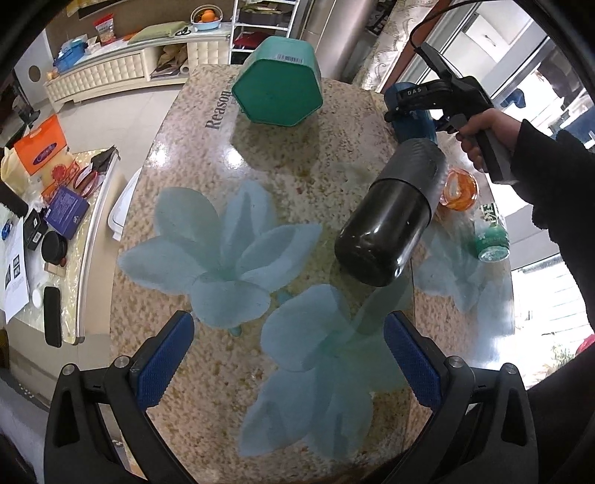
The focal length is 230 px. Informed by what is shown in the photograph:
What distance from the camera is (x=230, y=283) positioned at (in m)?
0.202

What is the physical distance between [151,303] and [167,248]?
0.055 m

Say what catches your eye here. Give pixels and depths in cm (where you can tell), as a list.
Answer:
- green hexagonal container (276, 85): 20.7 cm
- green bottle (490, 238)
- flower-patterned table (208, 372): 17.3 cm
- black bottle (391, 216): 18.2 cm

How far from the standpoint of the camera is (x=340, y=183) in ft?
0.859

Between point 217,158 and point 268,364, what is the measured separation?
0.734 ft

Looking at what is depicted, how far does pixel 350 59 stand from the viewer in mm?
1072

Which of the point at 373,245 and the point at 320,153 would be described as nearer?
the point at 373,245

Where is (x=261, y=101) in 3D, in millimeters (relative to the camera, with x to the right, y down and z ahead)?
(-38, -174, 231)

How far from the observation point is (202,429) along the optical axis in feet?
0.499

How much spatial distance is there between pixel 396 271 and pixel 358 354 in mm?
94

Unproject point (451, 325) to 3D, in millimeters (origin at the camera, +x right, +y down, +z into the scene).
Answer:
(215, 105, 242)

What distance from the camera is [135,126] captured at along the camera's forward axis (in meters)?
1.011

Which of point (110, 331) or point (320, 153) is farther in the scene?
point (320, 153)

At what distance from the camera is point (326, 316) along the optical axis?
0.212 metres

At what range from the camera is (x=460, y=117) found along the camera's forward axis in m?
0.206

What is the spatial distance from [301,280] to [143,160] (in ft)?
3.963

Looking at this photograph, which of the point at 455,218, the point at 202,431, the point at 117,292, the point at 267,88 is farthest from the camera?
the point at 455,218

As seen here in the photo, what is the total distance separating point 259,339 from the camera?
19.3cm
